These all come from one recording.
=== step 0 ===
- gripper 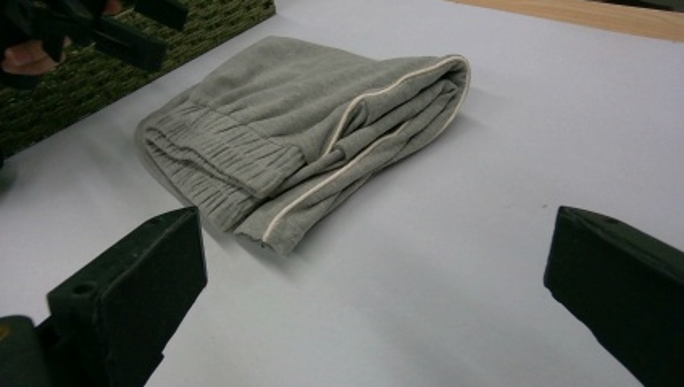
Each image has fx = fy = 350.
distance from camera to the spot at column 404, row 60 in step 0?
11 inches
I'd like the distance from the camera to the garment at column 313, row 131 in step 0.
9 inches
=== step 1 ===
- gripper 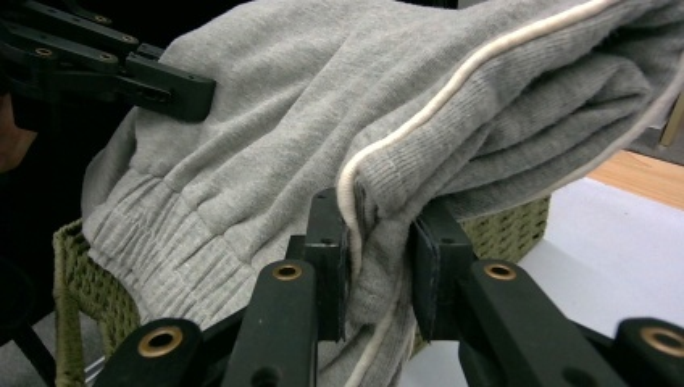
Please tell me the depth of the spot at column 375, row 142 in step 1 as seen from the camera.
3 inches
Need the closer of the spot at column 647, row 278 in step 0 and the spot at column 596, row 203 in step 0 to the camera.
the spot at column 647, row 278 in step 0
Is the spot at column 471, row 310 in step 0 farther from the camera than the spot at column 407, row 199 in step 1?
yes
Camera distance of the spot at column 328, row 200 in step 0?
9 inches
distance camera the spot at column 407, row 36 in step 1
4 inches
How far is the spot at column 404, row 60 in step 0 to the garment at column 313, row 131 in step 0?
4 inches
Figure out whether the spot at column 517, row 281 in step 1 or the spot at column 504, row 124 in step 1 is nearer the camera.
the spot at column 517, row 281 in step 1
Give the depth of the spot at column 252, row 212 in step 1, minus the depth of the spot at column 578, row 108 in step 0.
-4 inches
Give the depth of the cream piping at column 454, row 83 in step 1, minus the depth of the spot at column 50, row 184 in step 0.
-9 inches
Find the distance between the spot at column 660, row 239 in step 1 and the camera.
13 inches
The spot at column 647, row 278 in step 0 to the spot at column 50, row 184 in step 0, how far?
16 inches
